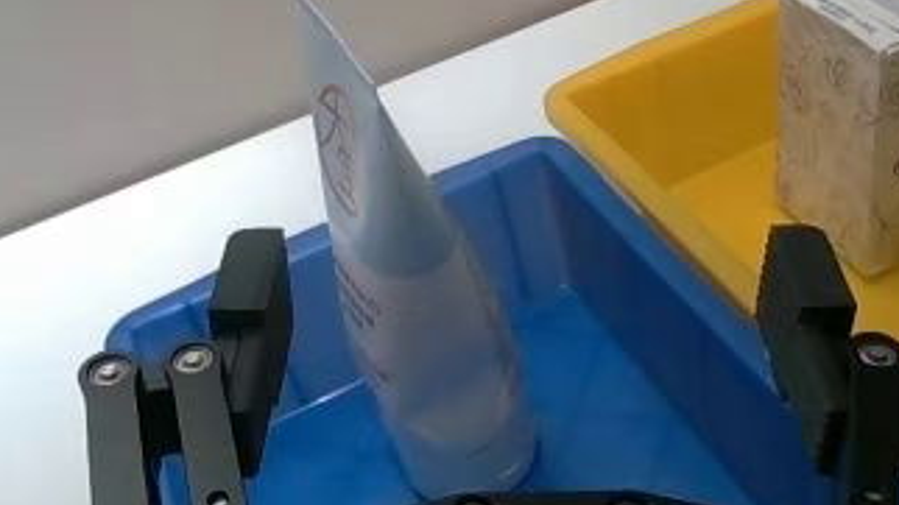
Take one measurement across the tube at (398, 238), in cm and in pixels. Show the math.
True size ≈ 3.2 cm
Opposite edges: (335, 267), (450, 216)
Apparent size = √((450 - 335)² + (267 - 216)²) = 126 px
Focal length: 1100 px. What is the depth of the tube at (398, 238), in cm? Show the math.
Distance from the camera = focal length × true size / apparent size = 1100 × 3.2 / 126 = 27.9 cm
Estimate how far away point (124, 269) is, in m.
0.481
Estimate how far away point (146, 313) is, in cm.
37.2
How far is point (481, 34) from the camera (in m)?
0.594
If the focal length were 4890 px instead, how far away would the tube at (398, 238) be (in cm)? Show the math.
Distance from the camera = focal length × true size / apparent size = 4890 × 3.2 / 126 = 124.2 cm
